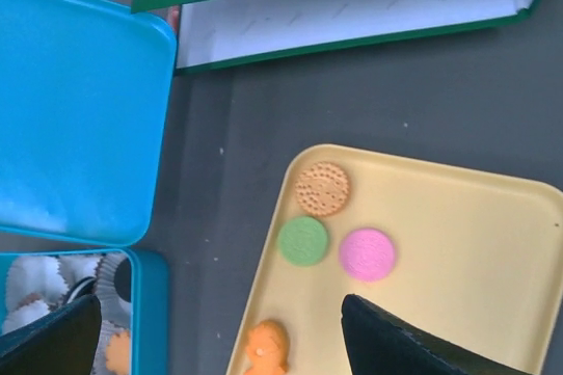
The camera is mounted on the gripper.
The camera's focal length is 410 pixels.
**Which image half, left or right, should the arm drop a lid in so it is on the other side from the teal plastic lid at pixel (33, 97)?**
right

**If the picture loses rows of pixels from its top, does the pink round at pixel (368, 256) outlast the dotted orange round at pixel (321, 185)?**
yes

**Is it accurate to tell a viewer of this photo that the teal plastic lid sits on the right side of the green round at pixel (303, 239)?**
no

